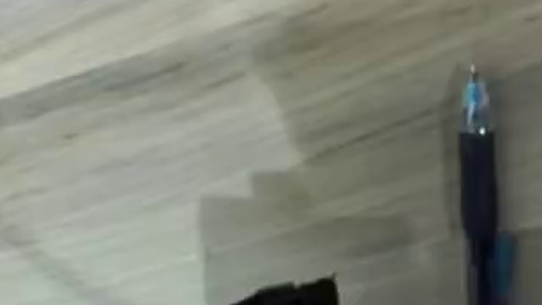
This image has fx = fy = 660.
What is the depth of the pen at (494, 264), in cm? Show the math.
Real span ~ 1.5 cm
Edge pixels: (467, 266), (510, 263)
Span in the image = sqrt((510 - 467)**2 + (266 - 263)**2) = 43 px
Depth = focal length * real span / span in the image = 660 * 1.5 / 43 = 23.0 cm
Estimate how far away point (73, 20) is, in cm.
19.0
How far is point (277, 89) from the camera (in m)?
0.20
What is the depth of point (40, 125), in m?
0.20
